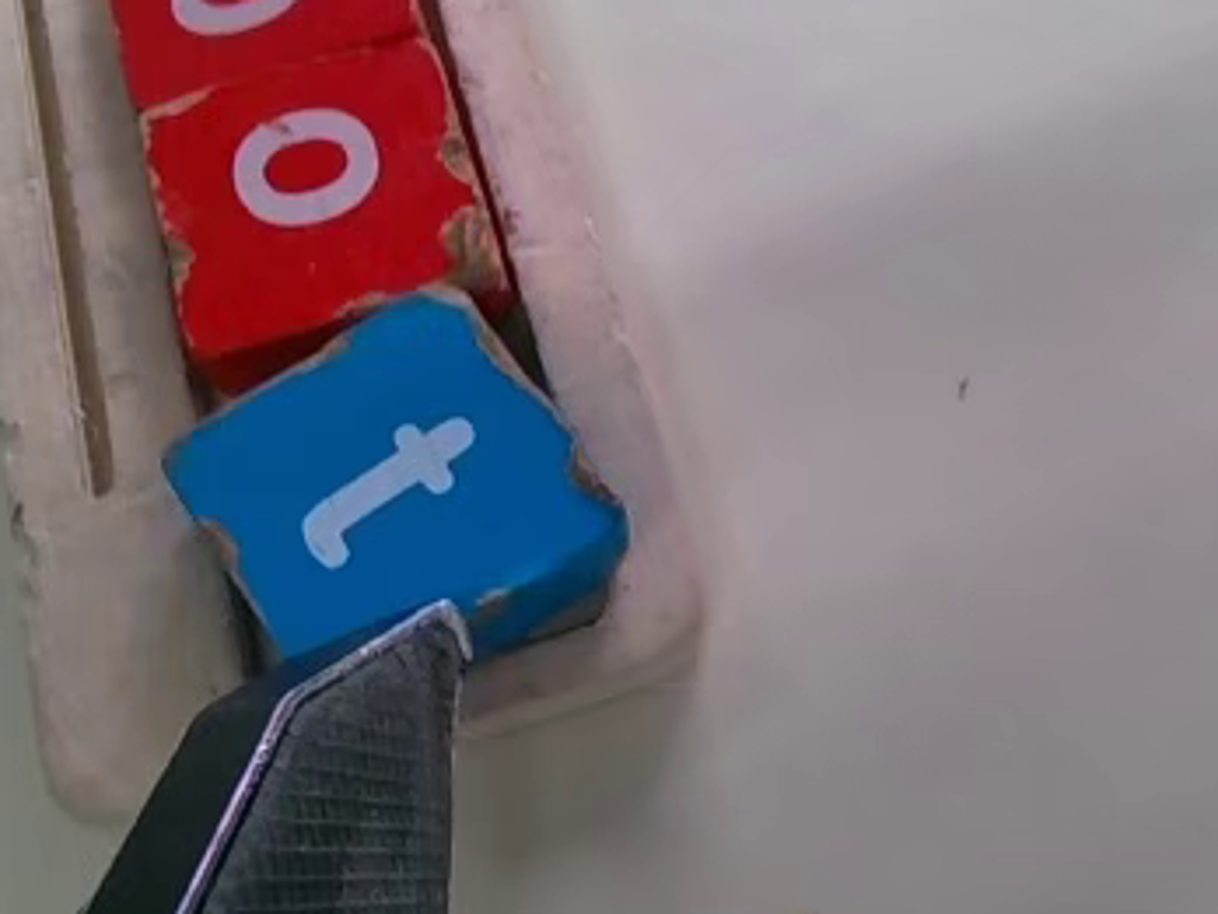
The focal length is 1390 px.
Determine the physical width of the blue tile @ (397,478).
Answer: 31 mm
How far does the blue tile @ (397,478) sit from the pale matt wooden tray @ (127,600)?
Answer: 27 mm
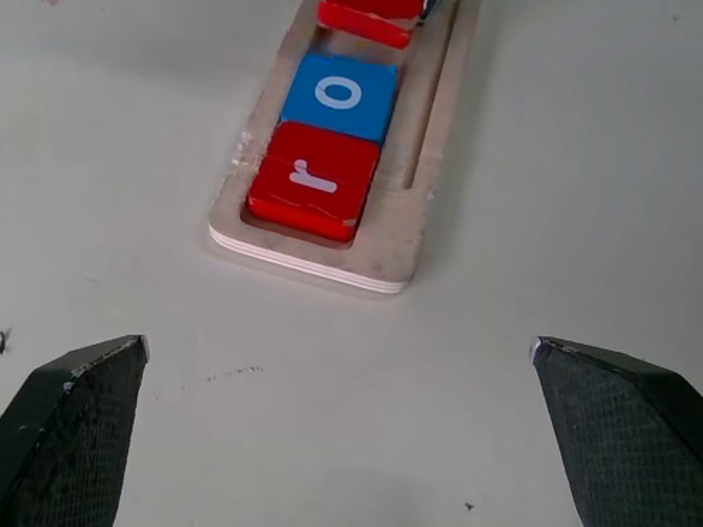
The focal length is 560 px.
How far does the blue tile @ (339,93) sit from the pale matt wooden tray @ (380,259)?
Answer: 56 mm
